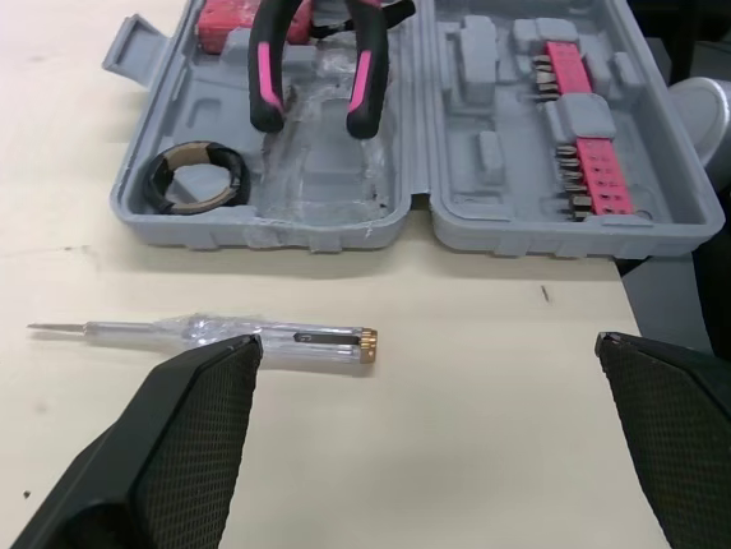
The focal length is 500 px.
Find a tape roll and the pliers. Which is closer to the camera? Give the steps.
Tape roll: pixel (202, 152), depth ≈ 21.9 cm
Pliers: pixel (365, 88), depth ≈ 19.1 cm
Comparison: 19.1 < 21.9
Answer: pliers
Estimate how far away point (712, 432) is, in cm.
6.8
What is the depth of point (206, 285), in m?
0.206
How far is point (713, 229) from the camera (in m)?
0.197
